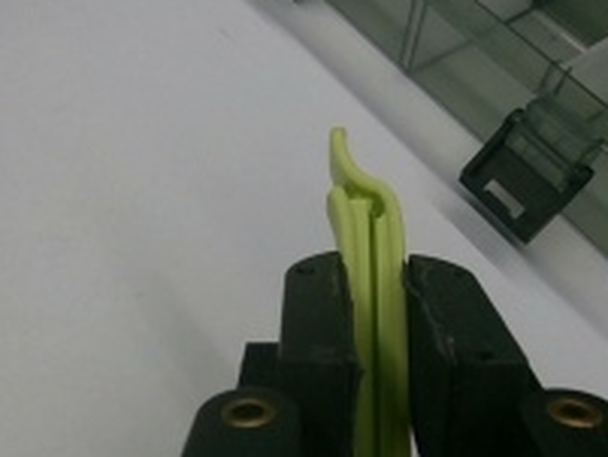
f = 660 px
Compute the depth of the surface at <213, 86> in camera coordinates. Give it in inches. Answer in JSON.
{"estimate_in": 8.4}
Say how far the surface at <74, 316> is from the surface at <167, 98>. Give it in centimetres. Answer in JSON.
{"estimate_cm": 7.8}
